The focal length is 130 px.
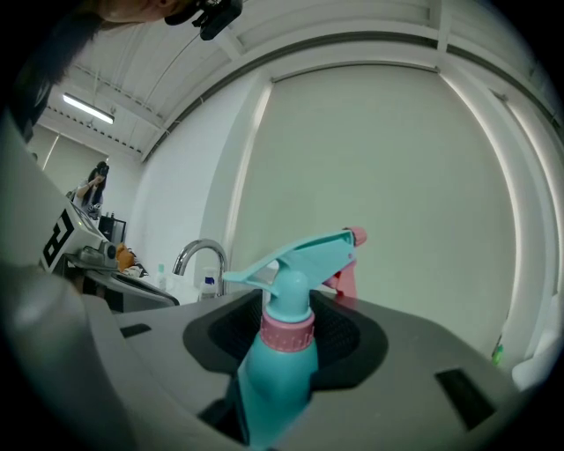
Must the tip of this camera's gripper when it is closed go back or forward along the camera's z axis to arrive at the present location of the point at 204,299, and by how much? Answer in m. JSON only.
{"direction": "forward", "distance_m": 0.214}

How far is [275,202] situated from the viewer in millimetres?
607

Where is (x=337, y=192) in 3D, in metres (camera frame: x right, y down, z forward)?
(0.214, -0.127, 0.498)

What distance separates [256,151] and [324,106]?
0.495 meters

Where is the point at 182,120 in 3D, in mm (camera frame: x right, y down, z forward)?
(-1592, -1646, 1472)

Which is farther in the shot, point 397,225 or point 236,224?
point 236,224

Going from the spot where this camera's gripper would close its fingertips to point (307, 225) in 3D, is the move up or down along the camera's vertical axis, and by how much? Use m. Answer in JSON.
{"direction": "up", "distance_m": 0.050}

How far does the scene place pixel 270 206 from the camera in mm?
611

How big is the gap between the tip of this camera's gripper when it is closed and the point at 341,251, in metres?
0.061

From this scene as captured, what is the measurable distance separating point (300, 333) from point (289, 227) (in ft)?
1.600

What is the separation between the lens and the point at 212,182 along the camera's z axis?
1.854 feet

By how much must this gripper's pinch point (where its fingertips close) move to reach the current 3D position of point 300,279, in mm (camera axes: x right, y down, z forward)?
(17, -19, -30)

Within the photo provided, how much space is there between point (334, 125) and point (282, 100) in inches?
21.08

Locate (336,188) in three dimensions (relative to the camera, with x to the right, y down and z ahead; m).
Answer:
(0.210, -0.146, 0.505)

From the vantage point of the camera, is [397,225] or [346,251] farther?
[397,225]

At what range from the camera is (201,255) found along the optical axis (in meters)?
0.529

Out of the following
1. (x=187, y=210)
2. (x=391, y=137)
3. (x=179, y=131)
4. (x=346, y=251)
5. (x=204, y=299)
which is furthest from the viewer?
(x=179, y=131)

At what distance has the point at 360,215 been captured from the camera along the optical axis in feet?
1.470

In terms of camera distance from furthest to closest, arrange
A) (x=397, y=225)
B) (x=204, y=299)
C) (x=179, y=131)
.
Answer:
(x=179, y=131) → (x=397, y=225) → (x=204, y=299)

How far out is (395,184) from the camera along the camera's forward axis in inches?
16.20

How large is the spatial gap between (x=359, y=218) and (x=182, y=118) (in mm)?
2760

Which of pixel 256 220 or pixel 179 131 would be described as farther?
pixel 179 131

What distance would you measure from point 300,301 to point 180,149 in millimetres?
1518

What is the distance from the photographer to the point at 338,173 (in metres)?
0.510

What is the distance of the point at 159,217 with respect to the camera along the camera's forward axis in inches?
31.68

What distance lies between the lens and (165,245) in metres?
0.663

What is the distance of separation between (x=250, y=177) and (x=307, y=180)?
0.332 m
